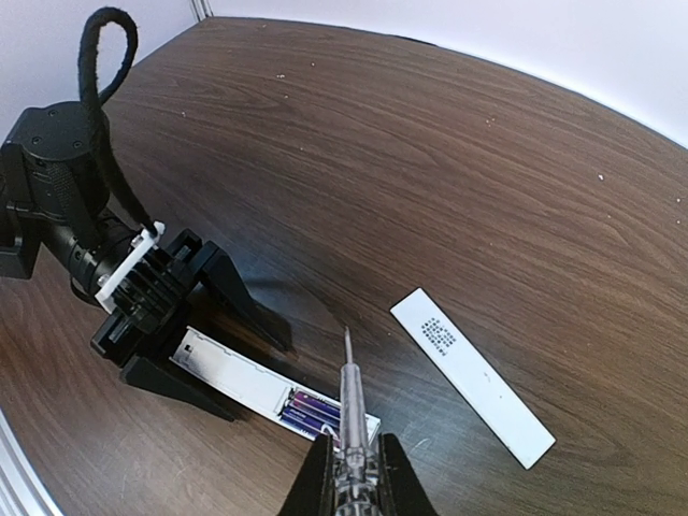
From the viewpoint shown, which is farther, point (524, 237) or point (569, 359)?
point (524, 237)

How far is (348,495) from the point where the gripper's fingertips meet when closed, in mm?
30

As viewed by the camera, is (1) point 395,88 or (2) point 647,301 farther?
(1) point 395,88

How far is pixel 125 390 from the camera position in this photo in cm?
24.2

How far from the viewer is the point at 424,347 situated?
24.4 cm

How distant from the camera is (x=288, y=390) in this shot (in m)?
0.22

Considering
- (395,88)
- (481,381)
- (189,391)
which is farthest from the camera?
(395,88)

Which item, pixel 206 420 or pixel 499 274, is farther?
pixel 499 274

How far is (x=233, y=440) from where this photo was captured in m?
0.22

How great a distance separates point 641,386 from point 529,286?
0.423ft

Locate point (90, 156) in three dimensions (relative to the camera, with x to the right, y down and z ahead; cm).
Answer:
(-14.2, -5.5, 16.1)

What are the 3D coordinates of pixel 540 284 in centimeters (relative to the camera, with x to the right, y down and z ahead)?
(15.2, 2.3, 26.4)

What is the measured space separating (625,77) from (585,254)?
30.6cm

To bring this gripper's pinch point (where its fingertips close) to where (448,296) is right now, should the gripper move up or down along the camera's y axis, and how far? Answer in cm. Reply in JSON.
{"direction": "up", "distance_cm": 2.4}

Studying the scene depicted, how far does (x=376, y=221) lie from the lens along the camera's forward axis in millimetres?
307

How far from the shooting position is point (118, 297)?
186mm

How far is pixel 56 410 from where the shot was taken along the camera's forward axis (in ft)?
0.76

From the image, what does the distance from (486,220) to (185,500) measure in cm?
32.4

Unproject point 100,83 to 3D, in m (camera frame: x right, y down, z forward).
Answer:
(-0.461, -0.319, 0.515)

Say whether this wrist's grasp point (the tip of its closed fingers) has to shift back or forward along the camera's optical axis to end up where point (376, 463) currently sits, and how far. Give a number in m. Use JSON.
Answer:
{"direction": "back", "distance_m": 0.018}

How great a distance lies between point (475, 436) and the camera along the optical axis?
0.693 feet

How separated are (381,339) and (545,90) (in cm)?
39.6

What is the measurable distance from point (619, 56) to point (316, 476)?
22.00 inches

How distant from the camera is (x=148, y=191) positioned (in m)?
0.35

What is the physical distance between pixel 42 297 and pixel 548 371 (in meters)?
0.48

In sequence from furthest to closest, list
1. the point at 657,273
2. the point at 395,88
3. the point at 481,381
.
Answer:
the point at 395,88 → the point at 657,273 → the point at 481,381

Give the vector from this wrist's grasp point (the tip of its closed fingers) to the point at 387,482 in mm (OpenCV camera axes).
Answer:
(6, -7, -25)
